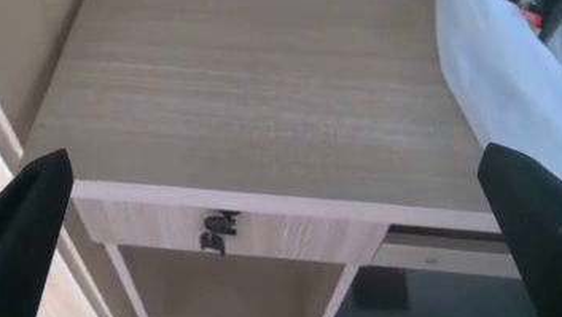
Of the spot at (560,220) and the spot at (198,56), the spot at (560,220) is higher.
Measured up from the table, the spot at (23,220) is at 268 millimetres.
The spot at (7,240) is 271 millimetres above the table.
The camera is 357 millimetres above the table.
